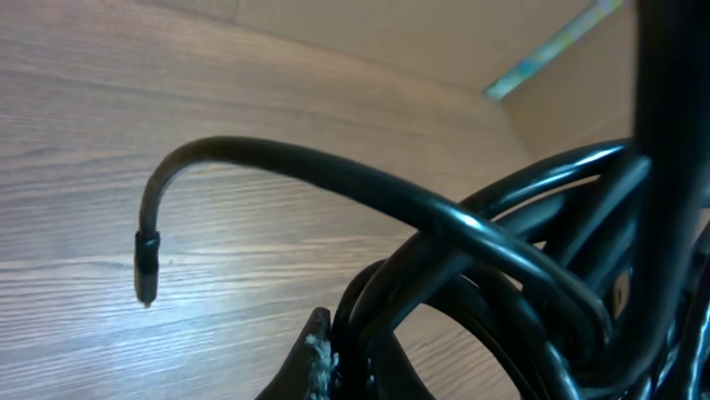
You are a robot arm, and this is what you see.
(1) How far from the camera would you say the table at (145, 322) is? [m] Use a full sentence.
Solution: The table at (145, 322) has a depth from the camera of 0.339 meters.
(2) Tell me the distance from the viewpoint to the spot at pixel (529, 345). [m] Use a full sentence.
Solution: Seen from the camera, the spot at pixel (529, 345) lies at a depth of 0.080 meters.
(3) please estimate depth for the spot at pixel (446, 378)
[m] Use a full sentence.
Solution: Relative to the camera, the spot at pixel (446, 378) sits at a depth of 0.497 meters.
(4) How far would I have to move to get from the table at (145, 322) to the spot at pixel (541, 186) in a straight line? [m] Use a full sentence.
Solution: The distance of the table at (145, 322) from the spot at pixel (541, 186) is about 0.374 meters.
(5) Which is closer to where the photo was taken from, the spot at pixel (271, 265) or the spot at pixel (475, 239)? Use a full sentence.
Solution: Out of the spot at pixel (271, 265) and the spot at pixel (475, 239), closest to the camera is the spot at pixel (475, 239).
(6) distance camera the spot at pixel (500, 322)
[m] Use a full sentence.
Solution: The distance between the lens and the spot at pixel (500, 322) is 0.083 meters.
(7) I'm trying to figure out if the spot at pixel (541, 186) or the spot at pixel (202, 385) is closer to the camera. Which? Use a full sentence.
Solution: In the comparison between the spot at pixel (541, 186) and the spot at pixel (202, 385), the closer to the camera is the spot at pixel (541, 186).
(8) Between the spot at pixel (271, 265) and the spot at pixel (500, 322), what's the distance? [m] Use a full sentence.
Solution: The distance of the spot at pixel (271, 265) from the spot at pixel (500, 322) is about 0.378 meters.
